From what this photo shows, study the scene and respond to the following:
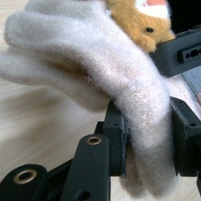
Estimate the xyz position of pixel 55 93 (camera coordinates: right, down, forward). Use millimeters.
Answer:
(-57, -9, 248)

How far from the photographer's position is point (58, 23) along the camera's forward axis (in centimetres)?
9.7

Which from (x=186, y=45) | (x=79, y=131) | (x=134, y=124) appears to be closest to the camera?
(x=134, y=124)

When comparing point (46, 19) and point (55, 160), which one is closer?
point (46, 19)

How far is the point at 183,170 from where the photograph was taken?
0.073 meters

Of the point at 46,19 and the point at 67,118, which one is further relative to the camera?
the point at 67,118

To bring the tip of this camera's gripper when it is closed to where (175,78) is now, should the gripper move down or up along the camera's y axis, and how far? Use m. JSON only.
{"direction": "up", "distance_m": 0.024}

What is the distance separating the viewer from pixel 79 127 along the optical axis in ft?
0.770

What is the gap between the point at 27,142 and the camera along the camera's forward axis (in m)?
0.204

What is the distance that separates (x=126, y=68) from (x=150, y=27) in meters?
0.049

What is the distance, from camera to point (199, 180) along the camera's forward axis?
65 mm

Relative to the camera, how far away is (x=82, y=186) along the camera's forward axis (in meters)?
0.050

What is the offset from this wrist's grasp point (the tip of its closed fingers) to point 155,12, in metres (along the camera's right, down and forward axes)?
(0.009, -0.068, 0.009)

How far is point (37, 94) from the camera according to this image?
0.238m

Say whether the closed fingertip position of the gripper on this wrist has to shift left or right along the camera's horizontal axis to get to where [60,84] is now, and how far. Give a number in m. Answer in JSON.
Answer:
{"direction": "left", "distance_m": 0.049}

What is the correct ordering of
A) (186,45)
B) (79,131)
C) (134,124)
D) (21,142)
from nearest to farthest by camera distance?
(134,124), (186,45), (21,142), (79,131)

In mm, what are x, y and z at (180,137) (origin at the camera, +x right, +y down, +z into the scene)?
(34, 15, 72)

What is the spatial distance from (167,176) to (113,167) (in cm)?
2.8

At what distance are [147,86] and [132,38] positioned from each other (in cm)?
3.0

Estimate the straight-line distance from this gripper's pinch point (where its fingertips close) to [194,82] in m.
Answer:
0.328

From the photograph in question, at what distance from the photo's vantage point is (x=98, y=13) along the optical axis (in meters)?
0.093

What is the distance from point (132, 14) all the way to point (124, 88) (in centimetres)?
5.5

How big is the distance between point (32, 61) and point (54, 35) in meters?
0.021

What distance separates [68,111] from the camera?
241 millimetres

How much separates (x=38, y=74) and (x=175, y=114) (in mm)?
72

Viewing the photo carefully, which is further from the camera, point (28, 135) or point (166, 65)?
point (28, 135)

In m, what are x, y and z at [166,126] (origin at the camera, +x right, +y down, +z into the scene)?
(0.031, 0.013, 0.082)
